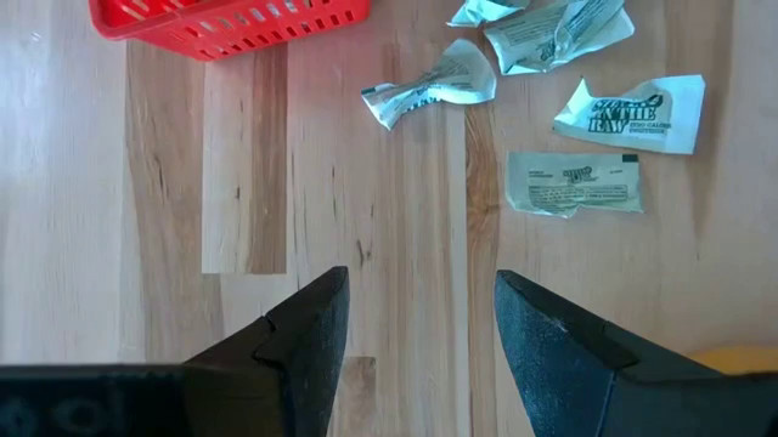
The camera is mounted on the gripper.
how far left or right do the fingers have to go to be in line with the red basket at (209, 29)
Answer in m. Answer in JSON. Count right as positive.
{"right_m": -0.086}

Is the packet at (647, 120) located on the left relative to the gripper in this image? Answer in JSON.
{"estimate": false}

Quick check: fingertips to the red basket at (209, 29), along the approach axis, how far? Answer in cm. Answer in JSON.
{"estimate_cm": 8.1}

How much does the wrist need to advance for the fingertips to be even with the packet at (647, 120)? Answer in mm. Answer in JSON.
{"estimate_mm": 88}

